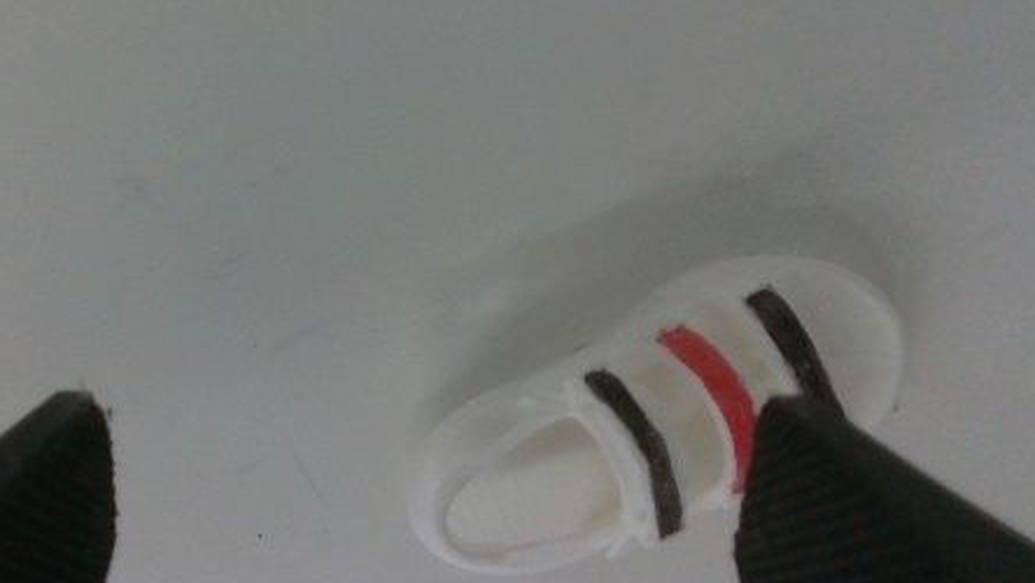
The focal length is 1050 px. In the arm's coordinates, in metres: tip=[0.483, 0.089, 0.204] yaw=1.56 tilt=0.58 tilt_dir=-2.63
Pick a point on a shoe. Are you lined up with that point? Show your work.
Shoe: at (672, 423)
Where the gripper would land: (581, 400)
Error right in the picture ≈ 0.021 m
Error up in the picture ≈ -0.005 m
Picture right, in the arm's axes = (cos(yaw), sin(yaw)) = (cos(1.56), sin(1.56)) = (0.011, 1.000)
Picture up, in the arm's axes = (-sin(yaw), cos(yaw)) = (-1.000, 0.011)
Move = error right × picture right + error up × picture up = 0.021 × (0.011, 1.000) + (-0.005) × (-1.000, 0.011) = (0.005, 0.021) m
Target = tip + move = (0.483, 0.089) + (0.005, 0.021) = (0.488, 0.110) m
Length of the move = √(0.005² + 0.021²) = 0.022 m
Lined up (within 0.02 m)? 0.022 ≥ 0.02, so no
